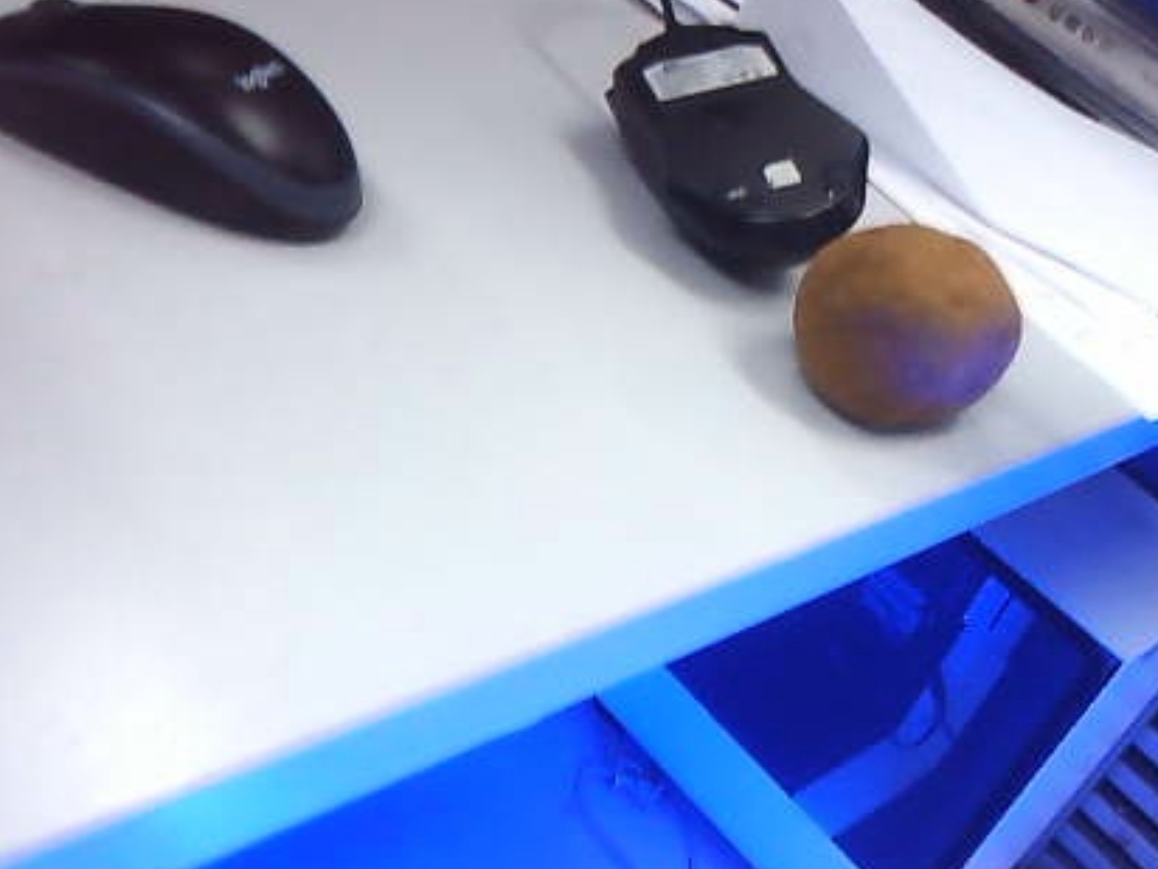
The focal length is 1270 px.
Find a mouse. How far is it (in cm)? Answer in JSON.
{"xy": [167, 102], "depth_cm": 32.2}
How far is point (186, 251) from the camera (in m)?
0.328
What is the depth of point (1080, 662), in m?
0.899
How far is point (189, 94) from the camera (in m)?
0.323
